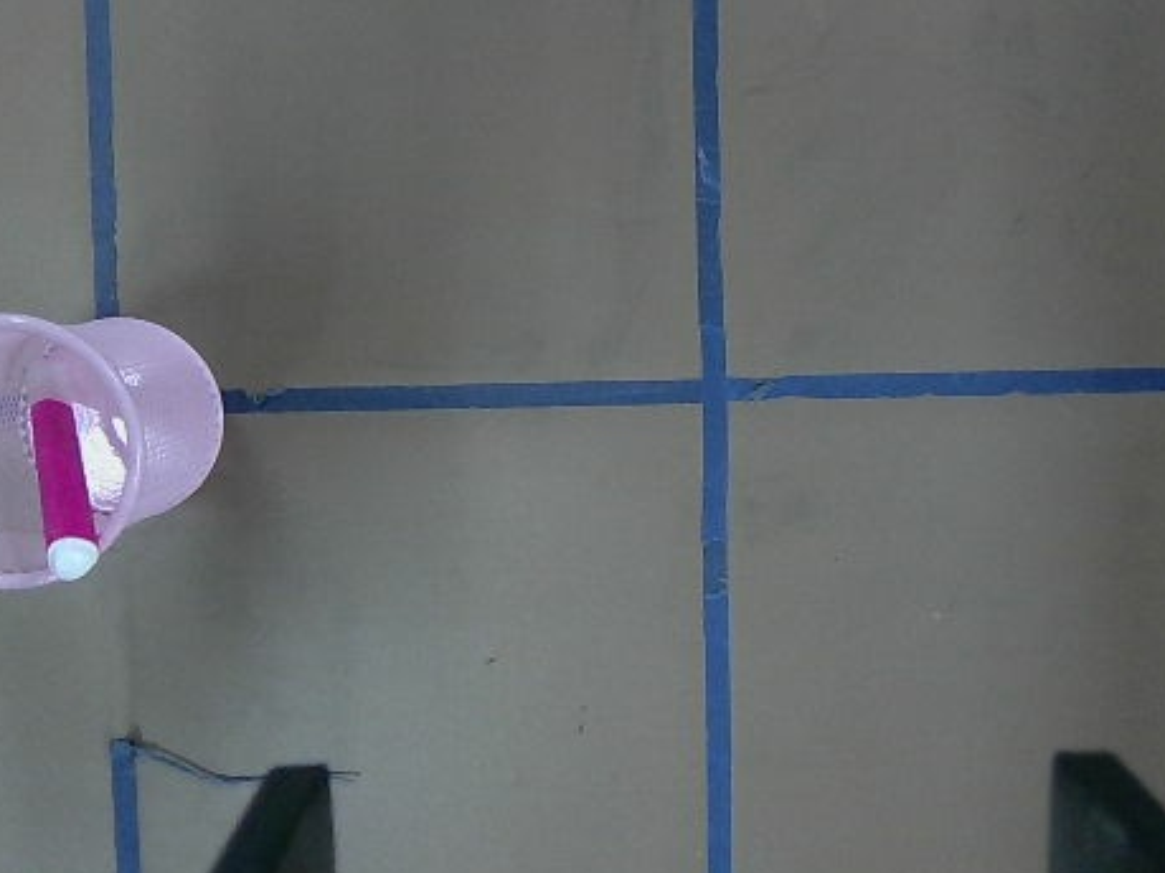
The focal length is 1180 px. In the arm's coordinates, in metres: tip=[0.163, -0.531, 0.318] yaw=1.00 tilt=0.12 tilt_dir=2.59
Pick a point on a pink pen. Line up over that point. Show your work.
Pink pen: pixel (64, 488)
Spot straight below the gripper: (631, 508)
Offset right in the picture ≈ -0.195 m
Offset up in the picture ≈ 0.020 m
Picture right, in the arm's axes = (cos(yaw), sin(yaw)) = (cos(1.00), sin(1.00)) = (0.540, 0.841)
Picture up, in the arm's axes = (-sin(yaw), cos(yaw)) = (-0.841, 0.540)
Move = offset right * picture right + offset up * picture up = -0.195 * (0.540, 0.841) + 0.020 * (-0.841, 0.540) = (-0.122, -0.153) m
Target = tip + move = (0.163, -0.531) + (-0.122, -0.153) = (0.041, -0.684) m
Distance to move = sqrt((-0.122)^2 + (-0.153)^2) = 0.196 m
Lined up to begin with (within 0.02 m)? 0.196 >= 0.02, so no
